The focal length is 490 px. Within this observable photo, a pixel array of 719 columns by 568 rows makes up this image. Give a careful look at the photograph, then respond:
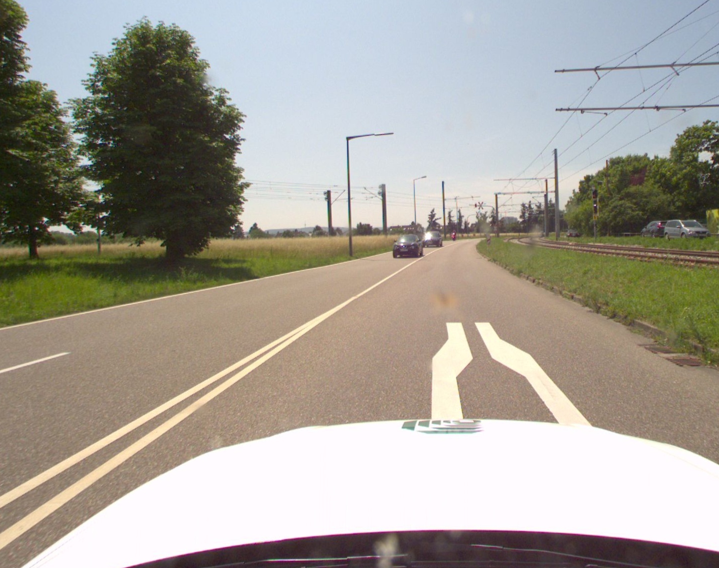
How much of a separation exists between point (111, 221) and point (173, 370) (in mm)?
19019

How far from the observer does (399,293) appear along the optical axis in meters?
13.7

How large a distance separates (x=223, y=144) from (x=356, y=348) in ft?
57.6

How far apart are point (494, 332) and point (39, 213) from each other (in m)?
18.8

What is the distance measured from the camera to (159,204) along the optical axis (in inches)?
822

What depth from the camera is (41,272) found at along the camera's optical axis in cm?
1877

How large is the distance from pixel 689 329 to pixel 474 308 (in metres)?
4.87

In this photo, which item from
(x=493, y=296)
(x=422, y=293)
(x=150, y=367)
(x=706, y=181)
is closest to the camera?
(x=150, y=367)

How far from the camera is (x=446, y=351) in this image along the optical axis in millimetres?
6622

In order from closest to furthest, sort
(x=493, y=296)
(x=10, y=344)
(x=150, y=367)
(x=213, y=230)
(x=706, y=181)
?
(x=150, y=367)
(x=10, y=344)
(x=493, y=296)
(x=213, y=230)
(x=706, y=181)

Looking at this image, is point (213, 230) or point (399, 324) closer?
point (399, 324)

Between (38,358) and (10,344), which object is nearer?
(38,358)

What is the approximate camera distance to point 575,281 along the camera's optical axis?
12.0 m

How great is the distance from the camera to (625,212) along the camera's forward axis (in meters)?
54.3

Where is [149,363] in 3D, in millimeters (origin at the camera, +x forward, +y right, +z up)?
(6796, -2573, -958)

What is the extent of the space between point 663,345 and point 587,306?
3535mm

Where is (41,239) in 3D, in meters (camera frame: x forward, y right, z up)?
(30.45, -17.51, 2.62)

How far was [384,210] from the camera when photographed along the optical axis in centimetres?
5836

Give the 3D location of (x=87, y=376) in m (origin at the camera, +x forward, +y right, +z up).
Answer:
(6.32, -3.05, -1.02)

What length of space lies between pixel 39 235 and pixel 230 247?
10026 millimetres

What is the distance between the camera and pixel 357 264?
27.8 metres

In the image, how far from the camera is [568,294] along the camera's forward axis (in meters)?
11.4
